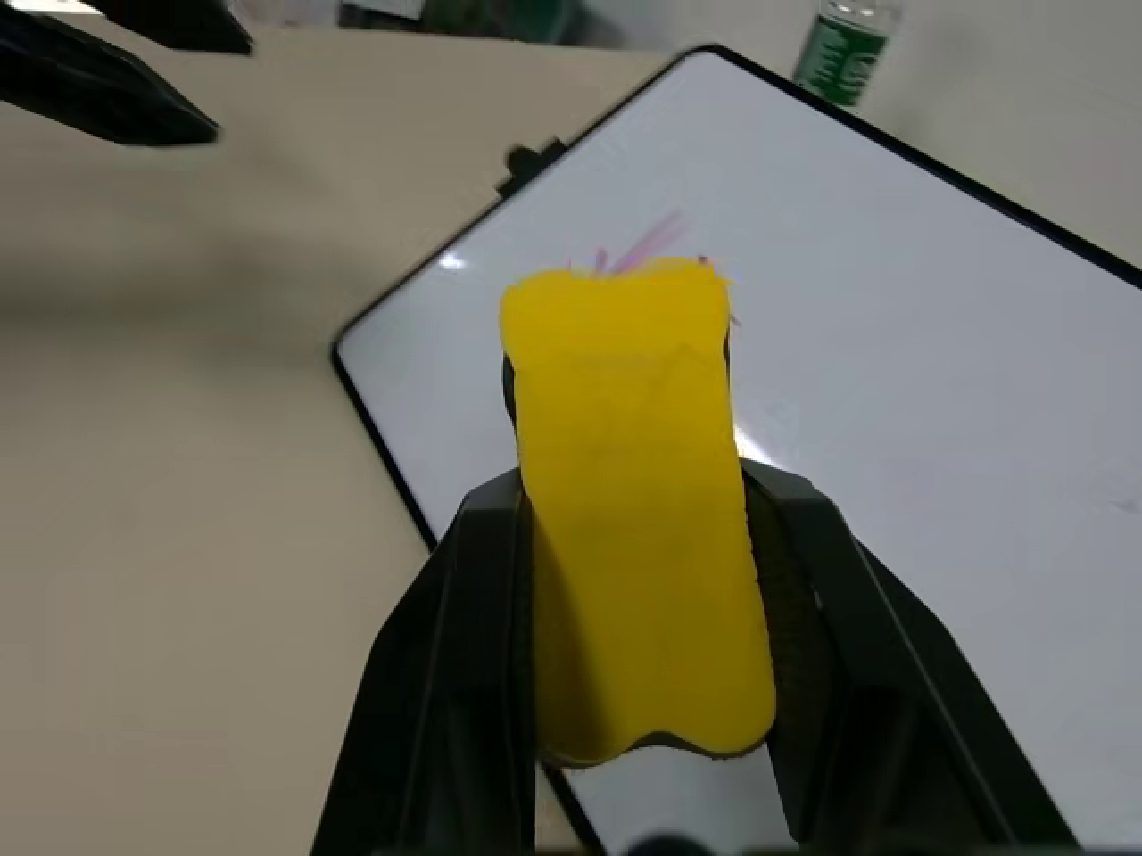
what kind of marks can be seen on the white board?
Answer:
there are some smudgy pinkish streaks on it.
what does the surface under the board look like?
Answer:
it's a plain, pale beige surface.
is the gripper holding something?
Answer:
yes, it is
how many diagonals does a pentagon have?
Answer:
a pentagon has five diagonals.
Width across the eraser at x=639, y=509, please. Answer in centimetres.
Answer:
2.5
